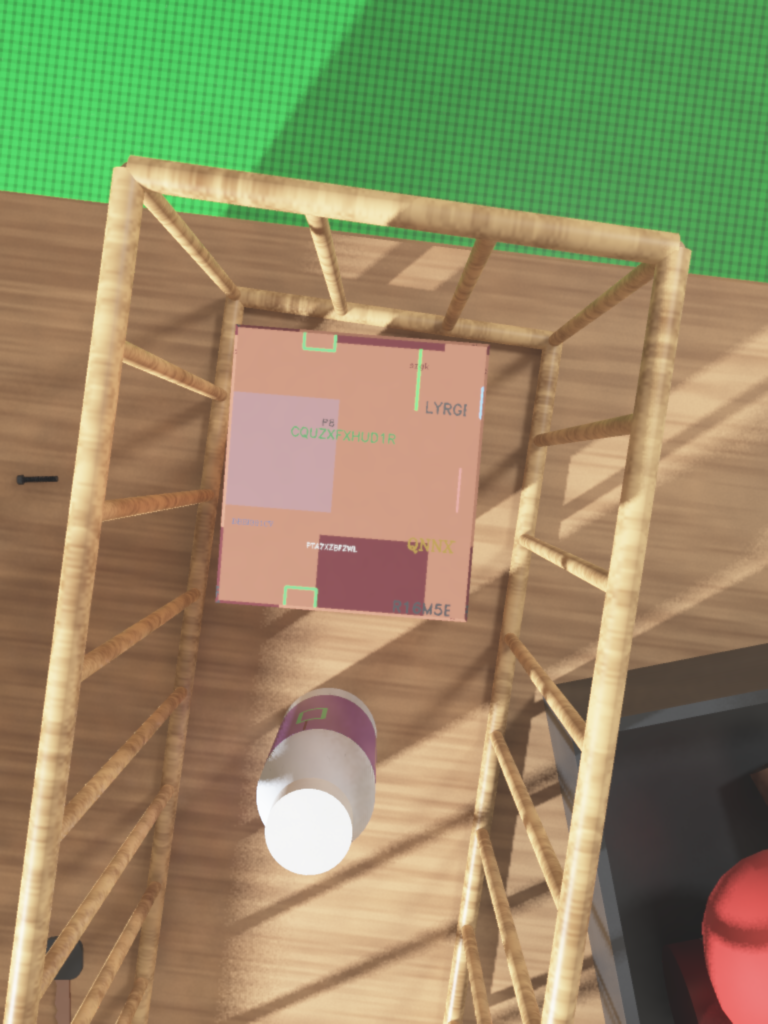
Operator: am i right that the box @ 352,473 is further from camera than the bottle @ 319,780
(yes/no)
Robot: no
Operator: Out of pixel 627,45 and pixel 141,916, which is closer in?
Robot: pixel 141,916
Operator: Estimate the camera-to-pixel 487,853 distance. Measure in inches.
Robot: 17.5 inches
